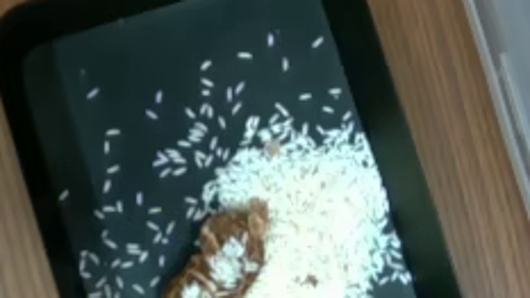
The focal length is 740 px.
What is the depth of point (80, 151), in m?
0.394
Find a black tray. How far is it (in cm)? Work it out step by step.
Position in the image: (108, 44)
Edge pixels: (60, 288), (421, 177)
Size in pixels = sqrt((421 - 60)**2 + (288 - 177)**2) = 378 px
Physical size ~ 19.7 cm
Distance = focal length * physical size / size in pixels = 740 * 19.7 / 378 = 38.6 cm
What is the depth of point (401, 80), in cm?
40.1
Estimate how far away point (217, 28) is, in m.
0.398
